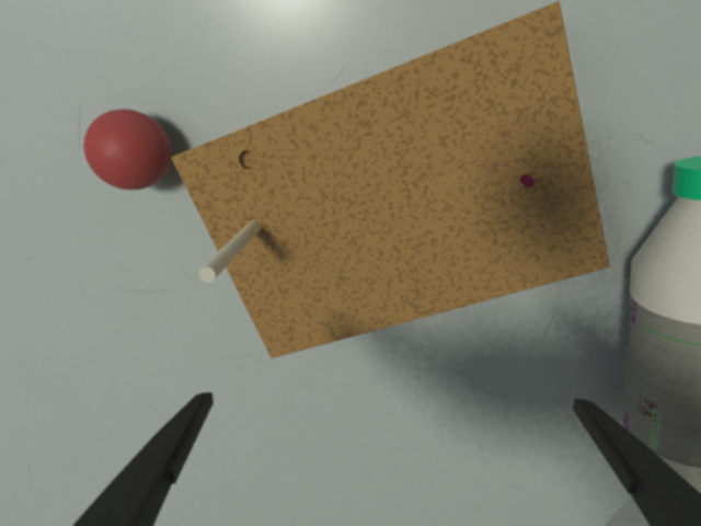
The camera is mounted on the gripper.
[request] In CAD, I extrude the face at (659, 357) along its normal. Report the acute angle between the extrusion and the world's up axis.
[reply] 56 degrees
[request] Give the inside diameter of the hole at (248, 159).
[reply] 9 mm
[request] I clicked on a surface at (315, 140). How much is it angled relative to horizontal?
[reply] 0 degrees
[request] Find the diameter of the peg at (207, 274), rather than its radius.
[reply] 6 mm
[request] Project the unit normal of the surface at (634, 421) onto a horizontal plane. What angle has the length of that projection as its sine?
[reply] 77 degrees
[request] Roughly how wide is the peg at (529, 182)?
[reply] 4 mm
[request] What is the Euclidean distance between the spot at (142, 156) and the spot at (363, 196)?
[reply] 107 mm
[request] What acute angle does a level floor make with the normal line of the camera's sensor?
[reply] 67 degrees
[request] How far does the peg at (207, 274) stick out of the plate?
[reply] 58 mm
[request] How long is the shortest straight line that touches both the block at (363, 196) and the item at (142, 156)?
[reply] 11 mm
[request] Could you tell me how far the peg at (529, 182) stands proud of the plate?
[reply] 6 mm
